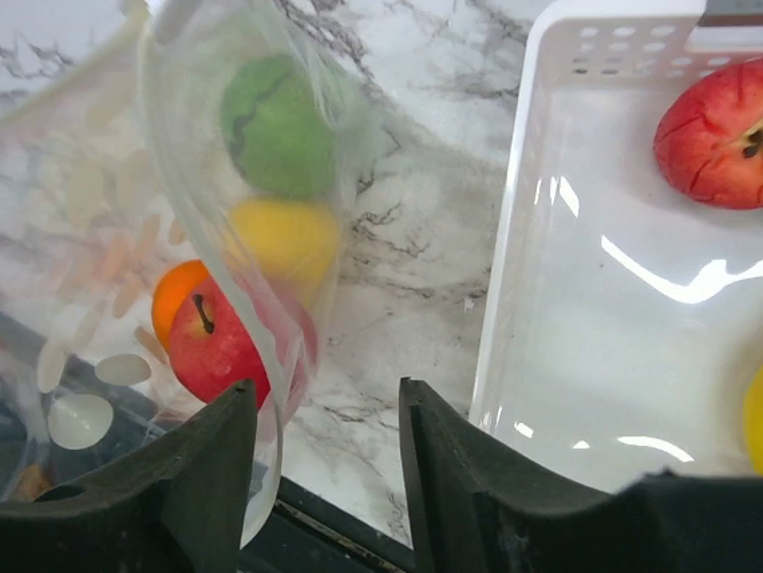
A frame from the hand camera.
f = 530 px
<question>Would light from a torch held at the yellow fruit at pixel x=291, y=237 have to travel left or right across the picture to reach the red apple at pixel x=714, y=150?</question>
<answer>right</answer>
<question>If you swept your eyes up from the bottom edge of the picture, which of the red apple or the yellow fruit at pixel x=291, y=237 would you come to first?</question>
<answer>the yellow fruit</answer>
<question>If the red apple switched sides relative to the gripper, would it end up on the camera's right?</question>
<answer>no</answer>
